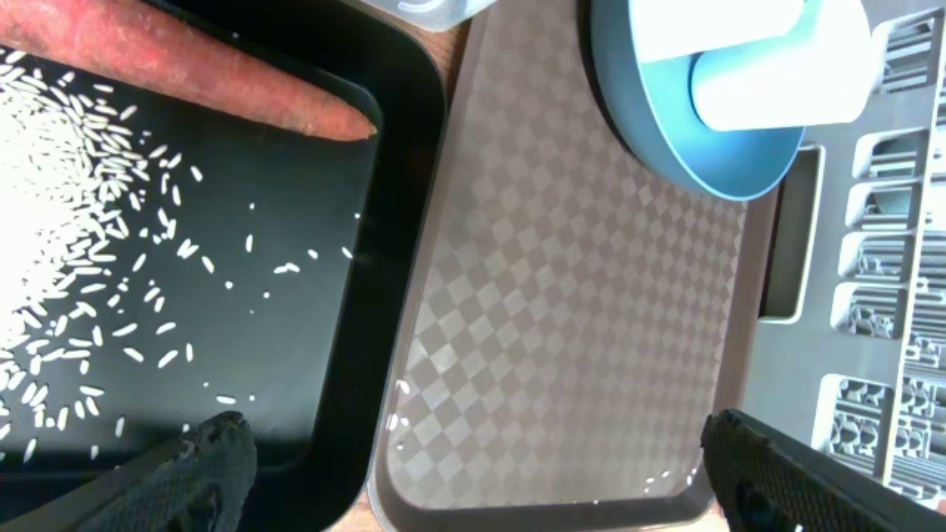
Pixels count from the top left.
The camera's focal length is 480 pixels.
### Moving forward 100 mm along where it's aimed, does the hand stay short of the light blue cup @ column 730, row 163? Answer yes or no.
Yes

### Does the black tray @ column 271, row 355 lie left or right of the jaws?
Left

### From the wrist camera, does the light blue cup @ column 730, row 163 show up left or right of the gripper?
Right

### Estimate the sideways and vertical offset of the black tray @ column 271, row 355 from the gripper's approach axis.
8.0 cm left, then 4.2 cm down

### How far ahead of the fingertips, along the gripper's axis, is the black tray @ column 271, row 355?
8.3 cm

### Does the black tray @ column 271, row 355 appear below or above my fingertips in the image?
Above

